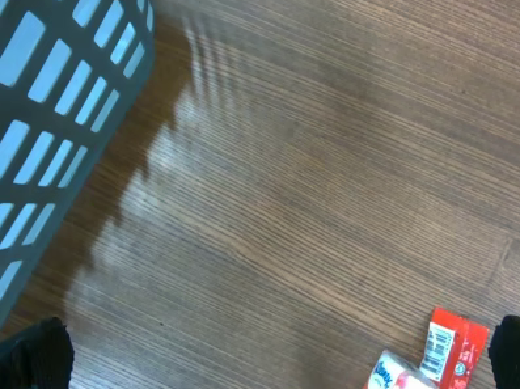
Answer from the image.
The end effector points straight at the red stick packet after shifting 0.11 m right and 0.13 m down.
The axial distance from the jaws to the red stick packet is 0.13 m.
